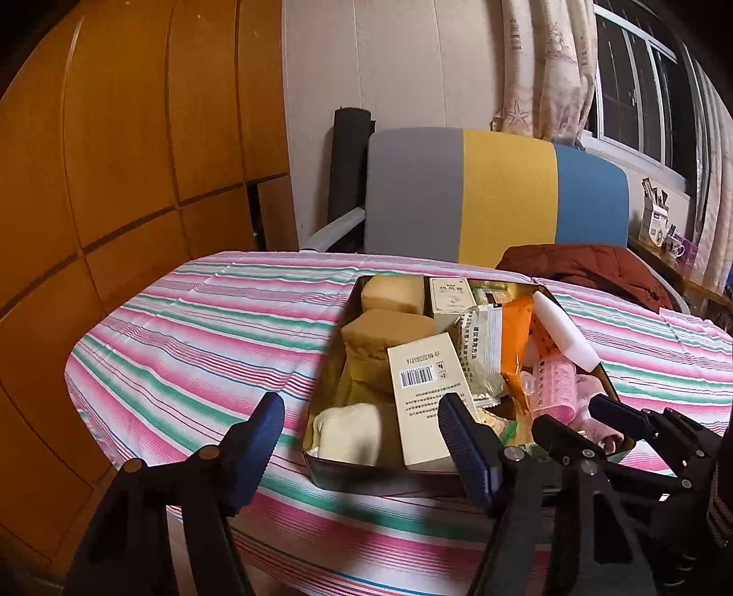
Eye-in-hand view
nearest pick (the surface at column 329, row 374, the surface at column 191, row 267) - the surface at column 329, row 374
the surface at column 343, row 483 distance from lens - 17cm
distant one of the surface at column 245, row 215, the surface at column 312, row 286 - the surface at column 245, row 215
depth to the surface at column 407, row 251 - 104cm
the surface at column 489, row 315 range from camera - 24cm
